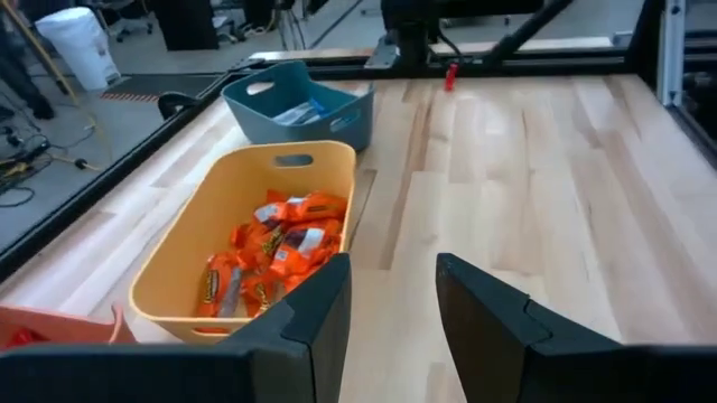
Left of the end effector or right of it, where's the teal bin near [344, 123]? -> My answer: left.
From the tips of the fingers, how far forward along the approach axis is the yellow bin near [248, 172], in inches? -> Something like 10.9 in.
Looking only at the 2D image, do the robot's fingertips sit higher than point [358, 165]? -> No.
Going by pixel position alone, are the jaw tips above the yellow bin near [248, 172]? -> No.
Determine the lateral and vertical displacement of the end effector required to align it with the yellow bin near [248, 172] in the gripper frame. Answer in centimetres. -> To line the gripper up with the yellow bin near [248, 172] in its own frame, it should move 13.2 cm left and 4.4 cm down.
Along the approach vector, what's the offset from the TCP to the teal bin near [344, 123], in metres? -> Still 0.347 m.
